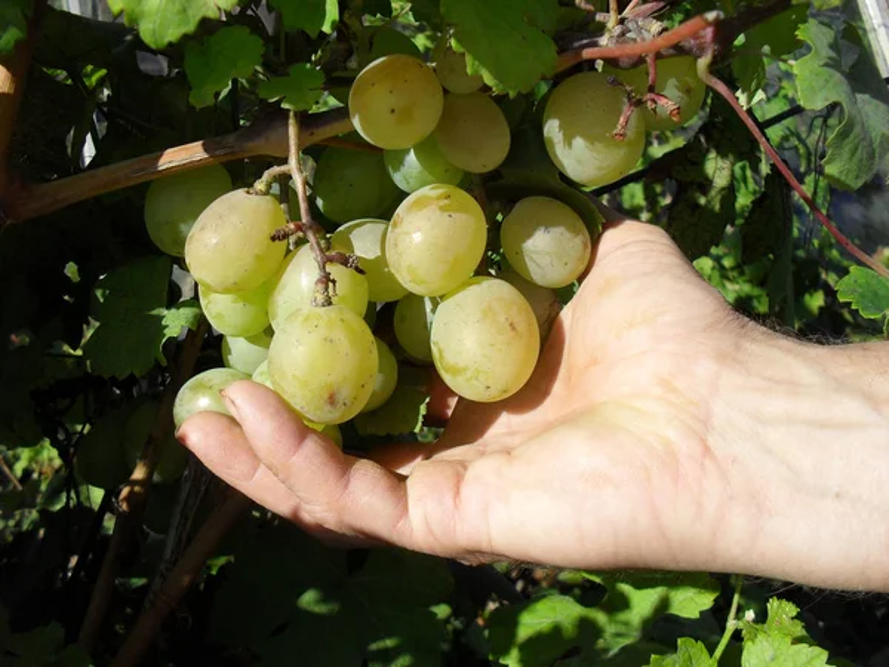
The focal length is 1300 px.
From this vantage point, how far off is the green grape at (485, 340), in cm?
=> around 27.9 cm
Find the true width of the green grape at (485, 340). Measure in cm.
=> around 2.4 cm
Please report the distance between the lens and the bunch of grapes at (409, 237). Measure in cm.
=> around 27.8 cm
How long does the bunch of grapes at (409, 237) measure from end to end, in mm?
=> around 133 mm
